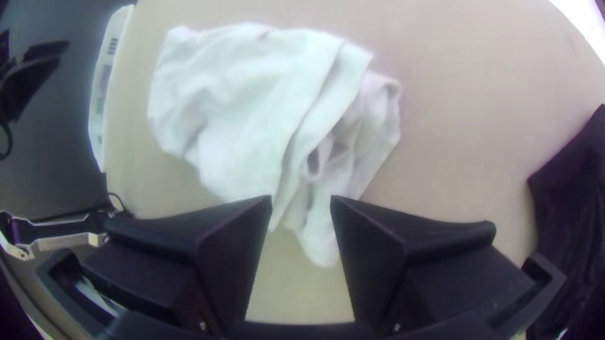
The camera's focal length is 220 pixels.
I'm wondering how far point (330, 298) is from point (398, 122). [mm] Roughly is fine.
216
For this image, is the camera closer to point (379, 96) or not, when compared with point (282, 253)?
Yes.
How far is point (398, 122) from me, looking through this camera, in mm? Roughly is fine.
174
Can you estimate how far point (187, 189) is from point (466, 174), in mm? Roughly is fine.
353
